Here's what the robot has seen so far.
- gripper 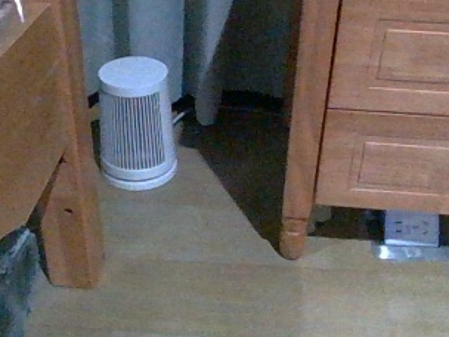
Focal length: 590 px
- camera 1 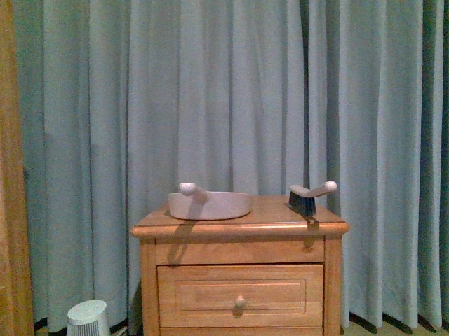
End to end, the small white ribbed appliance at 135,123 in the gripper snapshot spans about 8.6 in.
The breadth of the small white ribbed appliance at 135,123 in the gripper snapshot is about 4.6 in.
